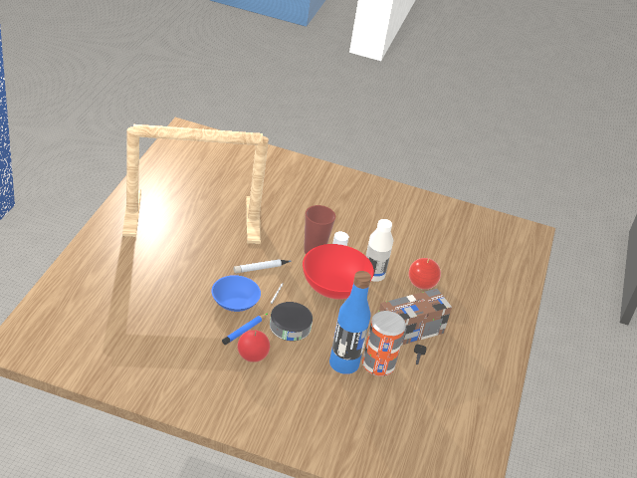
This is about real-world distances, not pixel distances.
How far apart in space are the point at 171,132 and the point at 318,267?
422 mm

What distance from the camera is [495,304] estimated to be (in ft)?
7.055

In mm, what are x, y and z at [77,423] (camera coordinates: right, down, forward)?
(-688, 526, 2828)

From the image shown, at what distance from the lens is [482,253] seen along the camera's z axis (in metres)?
2.279

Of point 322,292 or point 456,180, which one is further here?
point 456,180

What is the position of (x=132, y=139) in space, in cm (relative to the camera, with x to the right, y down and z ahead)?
(-38.9, -20.8, 207.9)

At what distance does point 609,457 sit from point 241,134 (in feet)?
5.346

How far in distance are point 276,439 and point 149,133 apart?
0.703m

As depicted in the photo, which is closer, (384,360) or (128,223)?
(384,360)

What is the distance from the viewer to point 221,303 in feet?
6.666

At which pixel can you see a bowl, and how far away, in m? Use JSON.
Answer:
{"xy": [334, 269], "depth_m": 2.156}

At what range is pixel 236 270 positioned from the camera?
6.913 feet

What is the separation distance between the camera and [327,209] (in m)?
2.163

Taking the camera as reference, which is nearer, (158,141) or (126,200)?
(126,200)

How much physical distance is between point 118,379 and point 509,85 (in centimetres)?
323.2

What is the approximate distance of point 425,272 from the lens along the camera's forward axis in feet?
6.936

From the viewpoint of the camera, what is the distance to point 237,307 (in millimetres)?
2033

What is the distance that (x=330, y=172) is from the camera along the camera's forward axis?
2.444 metres
